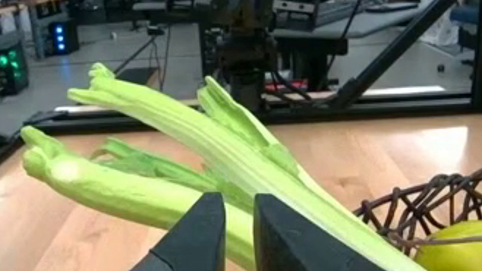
how much to move the arm left or right and up or down so it lines up with the yellow-green fruit
Measure in meters. Positive means right and up. [0.102, -0.063]
i need the depth for the yellow-green fruit
Measure in meters. 0.201
How far past the fingertips, in the pointing direction, is the pale green celery stalk seen at (229, 151)? Measure in meters. 0.082
